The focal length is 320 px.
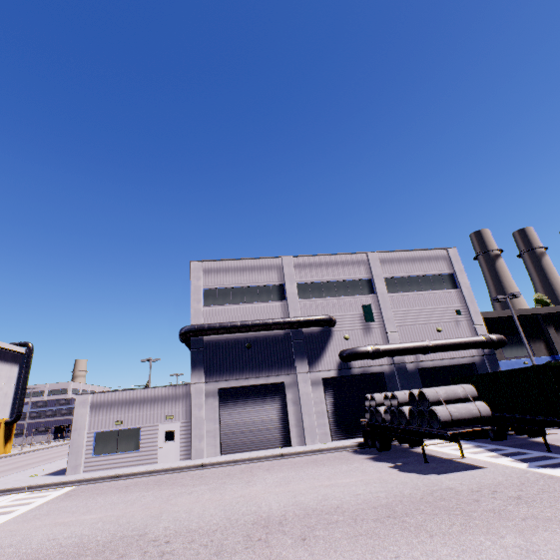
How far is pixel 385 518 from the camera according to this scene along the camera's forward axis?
30.3 ft

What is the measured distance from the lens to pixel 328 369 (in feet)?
83.3

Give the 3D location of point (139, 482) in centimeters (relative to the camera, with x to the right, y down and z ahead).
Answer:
(-773, 1113, 1765)

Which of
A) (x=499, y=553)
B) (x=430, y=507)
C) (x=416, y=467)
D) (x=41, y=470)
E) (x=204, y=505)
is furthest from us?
(x=41, y=470)

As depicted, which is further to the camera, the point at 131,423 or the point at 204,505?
the point at 131,423

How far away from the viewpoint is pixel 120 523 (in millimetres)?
11005

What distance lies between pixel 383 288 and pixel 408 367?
6747 millimetres

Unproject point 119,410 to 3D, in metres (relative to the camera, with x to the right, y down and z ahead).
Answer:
(-11.48, 9.36, 22.70)

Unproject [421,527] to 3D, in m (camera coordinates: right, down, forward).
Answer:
(3.54, 6.23, 8.43)

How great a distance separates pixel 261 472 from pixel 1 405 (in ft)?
174

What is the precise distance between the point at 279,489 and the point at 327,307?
15993mm

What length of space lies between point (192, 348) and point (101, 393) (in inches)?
275

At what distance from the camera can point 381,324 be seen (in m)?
27.6

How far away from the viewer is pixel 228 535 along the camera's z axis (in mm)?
9083

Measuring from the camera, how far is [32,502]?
15.4 metres

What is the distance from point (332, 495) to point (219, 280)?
18.6m

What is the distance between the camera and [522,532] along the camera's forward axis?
7.66 metres

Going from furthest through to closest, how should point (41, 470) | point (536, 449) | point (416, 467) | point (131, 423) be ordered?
point (41, 470)
point (131, 423)
point (536, 449)
point (416, 467)

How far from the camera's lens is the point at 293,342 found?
25867mm

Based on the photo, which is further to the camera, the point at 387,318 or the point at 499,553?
the point at 387,318

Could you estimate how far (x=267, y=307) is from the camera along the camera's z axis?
26.9m

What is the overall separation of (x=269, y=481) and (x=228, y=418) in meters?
9.47
